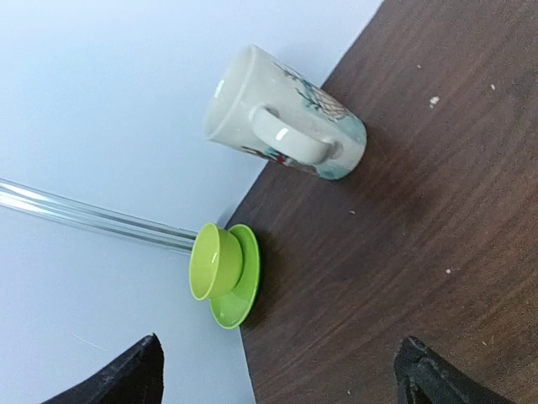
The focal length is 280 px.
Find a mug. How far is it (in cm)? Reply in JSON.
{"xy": [267, 113], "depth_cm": 17.7}
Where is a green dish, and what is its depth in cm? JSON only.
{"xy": [230, 307], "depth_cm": 38.4}
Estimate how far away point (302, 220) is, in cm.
32.1
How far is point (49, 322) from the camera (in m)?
0.26
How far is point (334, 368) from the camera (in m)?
0.22
